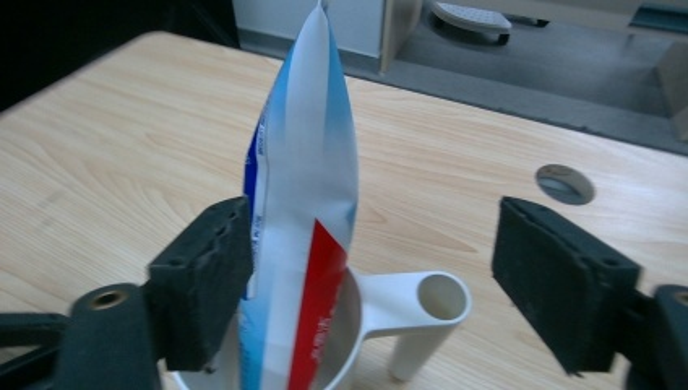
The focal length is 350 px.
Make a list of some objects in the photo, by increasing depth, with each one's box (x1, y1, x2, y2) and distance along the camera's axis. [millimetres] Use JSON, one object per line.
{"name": "blue white snack bag", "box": [240, 2, 359, 390], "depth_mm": 117}
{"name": "white plastic cup holder", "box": [175, 268, 472, 390], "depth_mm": 134}

